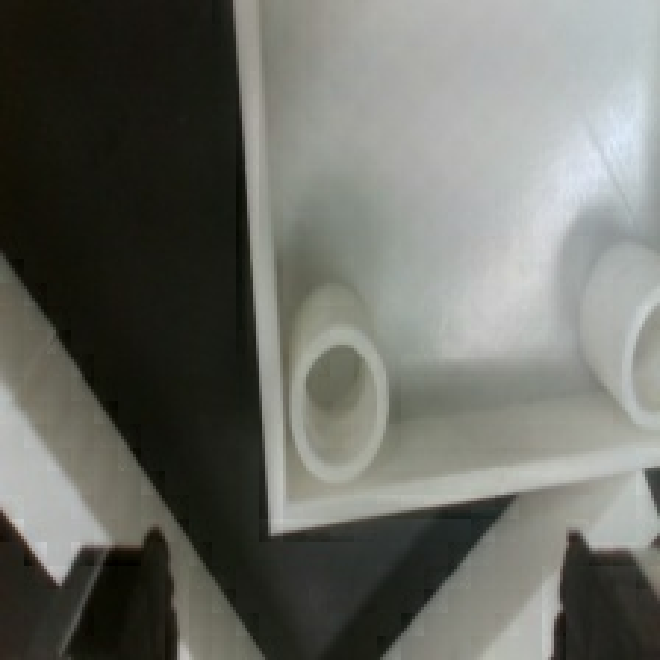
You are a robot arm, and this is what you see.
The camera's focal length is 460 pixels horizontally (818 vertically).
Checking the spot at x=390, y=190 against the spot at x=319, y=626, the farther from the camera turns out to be the spot at x=319, y=626.
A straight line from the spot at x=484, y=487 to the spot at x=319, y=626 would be 8 centimeters long.
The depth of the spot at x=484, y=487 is 17 centimeters.
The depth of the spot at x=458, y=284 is 18 centimeters.
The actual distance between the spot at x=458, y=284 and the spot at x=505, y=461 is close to 4 centimeters.
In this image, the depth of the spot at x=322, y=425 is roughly 17 centimeters.
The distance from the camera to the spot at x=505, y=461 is 17 centimeters.
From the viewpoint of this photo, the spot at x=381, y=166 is 16 centimeters away.
